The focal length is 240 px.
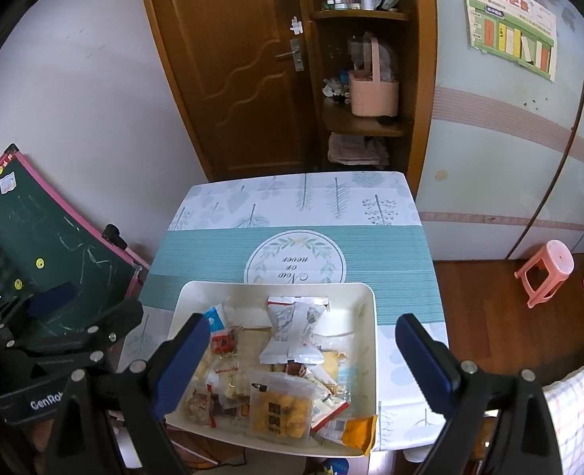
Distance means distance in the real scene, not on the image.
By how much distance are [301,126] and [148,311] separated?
1283 millimetres

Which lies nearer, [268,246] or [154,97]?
[268,246]

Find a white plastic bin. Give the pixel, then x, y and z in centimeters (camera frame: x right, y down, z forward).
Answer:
(371, 331), at (11.4, 13.5, 31.6)

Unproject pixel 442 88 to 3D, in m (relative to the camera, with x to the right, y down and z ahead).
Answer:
(0.440, -0.452, 0.515)

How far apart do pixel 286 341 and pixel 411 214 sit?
411 millimetres

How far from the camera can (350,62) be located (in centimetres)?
98.1

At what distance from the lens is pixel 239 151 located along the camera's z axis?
1563 millimetres

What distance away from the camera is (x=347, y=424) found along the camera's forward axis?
0.23 meters

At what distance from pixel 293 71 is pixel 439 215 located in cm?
104.3

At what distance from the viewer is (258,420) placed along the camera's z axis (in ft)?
0.83

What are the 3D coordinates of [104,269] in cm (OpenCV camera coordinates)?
(-61.6, 9.5, 61.2)

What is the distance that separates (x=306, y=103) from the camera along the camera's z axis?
4.070ft

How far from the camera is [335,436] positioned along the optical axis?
0.23 m

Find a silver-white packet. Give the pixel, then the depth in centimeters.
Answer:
(292, 327), 31.9 centimeters

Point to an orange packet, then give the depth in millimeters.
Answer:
(357, 430), 210 millimeters

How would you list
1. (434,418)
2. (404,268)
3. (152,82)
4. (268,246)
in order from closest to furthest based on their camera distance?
(434,418) < (404,268) < (268,246) < (152,82)

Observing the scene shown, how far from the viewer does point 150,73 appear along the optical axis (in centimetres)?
97.0

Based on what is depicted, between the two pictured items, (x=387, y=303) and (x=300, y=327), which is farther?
(x=387, y=303)

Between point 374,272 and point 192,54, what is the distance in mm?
1475

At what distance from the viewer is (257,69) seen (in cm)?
109.8
